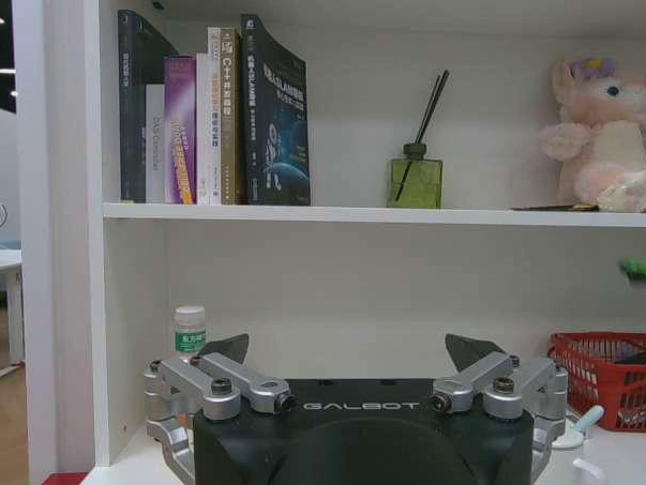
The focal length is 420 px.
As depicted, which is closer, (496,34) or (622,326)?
(496,34)

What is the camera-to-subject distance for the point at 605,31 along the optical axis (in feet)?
2.40

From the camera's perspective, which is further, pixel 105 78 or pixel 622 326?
pixel 622 326

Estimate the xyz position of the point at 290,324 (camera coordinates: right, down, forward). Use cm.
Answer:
(-5.9, 15.3, 78.2)

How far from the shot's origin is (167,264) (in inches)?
30.07

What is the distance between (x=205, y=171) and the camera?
581mm

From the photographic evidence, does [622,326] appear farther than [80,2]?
Yes

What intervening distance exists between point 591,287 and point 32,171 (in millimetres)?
1050

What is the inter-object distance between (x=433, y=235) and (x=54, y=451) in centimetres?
80.9

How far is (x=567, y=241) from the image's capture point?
0.79 meters

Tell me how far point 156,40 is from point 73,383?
2.039 ft

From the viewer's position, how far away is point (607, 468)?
556mm

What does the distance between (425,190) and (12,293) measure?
308.5cm

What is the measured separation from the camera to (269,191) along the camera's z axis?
1.949 feet

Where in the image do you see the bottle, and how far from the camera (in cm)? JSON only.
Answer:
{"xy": [189, 331], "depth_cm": 56.1}

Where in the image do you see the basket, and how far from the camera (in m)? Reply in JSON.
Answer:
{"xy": [613, 376], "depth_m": 0.634}

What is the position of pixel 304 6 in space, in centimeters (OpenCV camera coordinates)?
(-2.9, -37.6, 67.3)

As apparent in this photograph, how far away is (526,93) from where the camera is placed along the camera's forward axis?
0.77 m

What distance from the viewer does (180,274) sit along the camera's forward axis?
0.77 metres
